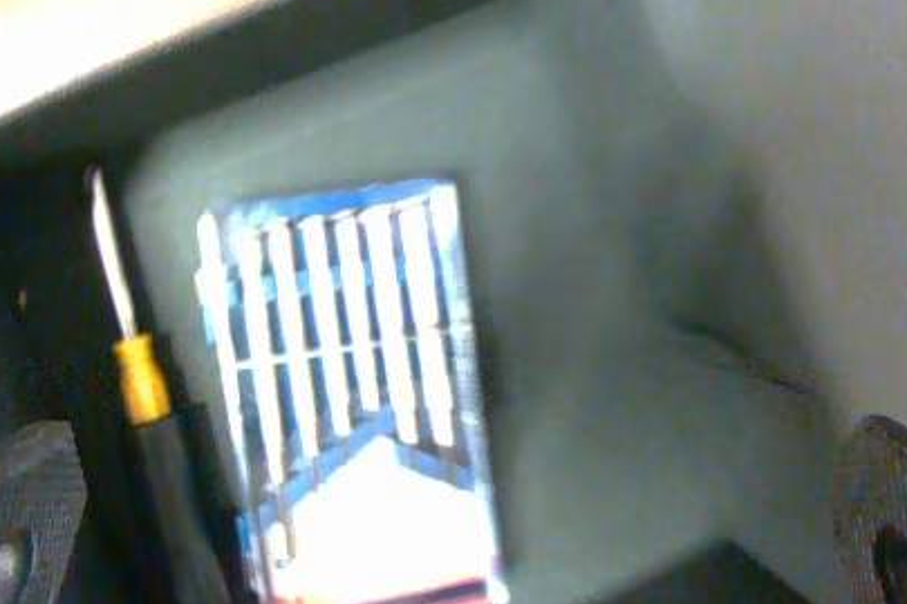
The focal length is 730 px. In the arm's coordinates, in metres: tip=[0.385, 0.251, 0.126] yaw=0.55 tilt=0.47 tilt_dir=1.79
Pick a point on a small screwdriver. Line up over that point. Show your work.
Small screwdriver: pixel (200, 584)
Where the gripper would land: (347, 340)
Offset right in the picture ≈ -0.043 m
Offset up in the picture ≈ -0.072 m
Picture right, in the arm's axes = (cos(yaw), sin(yaw)) = (cos(0.55), sin(0.55)) = (0.853, 0.523)
Picture up, in the arm's axes = (-sin(yaw), cos(yaw)) = (-0.523, 0.853)
Move = offset right * picture right + offset up * picture up = -0.043 * (0.853, 0.523) + (-0.072) * (-0.523, 0.853) = (0.001, -0.084) m
New position = tip + move = (0.385, 0.251) + (0.001, -0.084) = (0.386, 0.167) m
Length of the move = sqrt(0.001^2 + (-0.084)^2) = 0.084 m
Lined up already (within 0.02 m)? 0.084 >= 0.02, so no
